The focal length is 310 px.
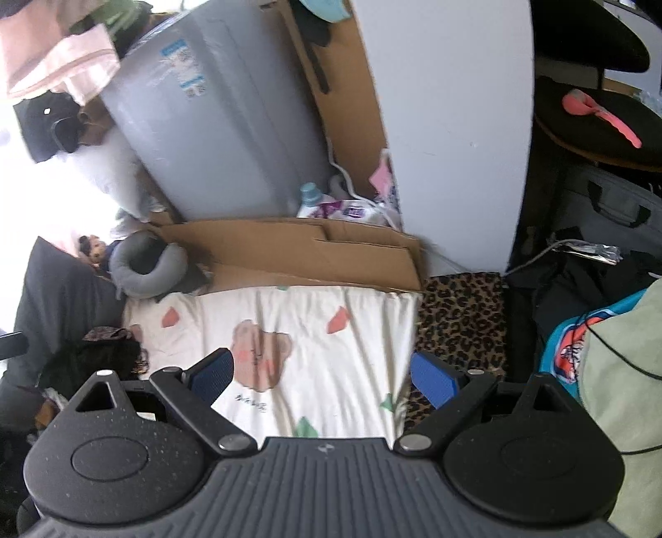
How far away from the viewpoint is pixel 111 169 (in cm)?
73.1

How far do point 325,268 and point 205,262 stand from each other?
1.681ft

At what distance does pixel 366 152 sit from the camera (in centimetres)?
81.2

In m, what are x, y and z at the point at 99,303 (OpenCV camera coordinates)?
(-0.798, 0.070, 0.845)

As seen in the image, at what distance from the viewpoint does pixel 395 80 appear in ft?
1.195

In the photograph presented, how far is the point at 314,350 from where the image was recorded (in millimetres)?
771

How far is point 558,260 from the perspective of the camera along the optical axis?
583 millimetres

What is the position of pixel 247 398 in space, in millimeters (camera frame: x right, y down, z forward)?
(-217, 300, 743)

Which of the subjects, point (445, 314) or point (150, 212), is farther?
point (150, 212)

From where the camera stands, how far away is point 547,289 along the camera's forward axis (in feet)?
1.809

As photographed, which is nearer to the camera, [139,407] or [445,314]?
[139,407]

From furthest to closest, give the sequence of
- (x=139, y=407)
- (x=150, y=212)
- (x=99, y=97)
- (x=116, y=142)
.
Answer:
(x=150, y=212)
(x=116, y=142)
(x=99, y=97)
(x=139, y=407)

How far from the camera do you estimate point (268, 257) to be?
91.9cm

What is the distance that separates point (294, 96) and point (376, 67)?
1.357ft

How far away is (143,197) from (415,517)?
107.7 cm

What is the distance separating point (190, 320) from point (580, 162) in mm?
1163

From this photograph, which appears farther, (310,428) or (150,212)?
(150,212)

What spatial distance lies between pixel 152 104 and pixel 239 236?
1.552ft

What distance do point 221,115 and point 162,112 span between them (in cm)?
18.5

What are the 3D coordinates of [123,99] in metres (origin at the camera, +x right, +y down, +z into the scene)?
(-0.552, -0.488, 0.570)

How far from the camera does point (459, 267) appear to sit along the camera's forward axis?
63.9 centimetres

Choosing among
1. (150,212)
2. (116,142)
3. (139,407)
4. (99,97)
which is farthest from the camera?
(150,212)

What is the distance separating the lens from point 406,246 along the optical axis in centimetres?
62.8
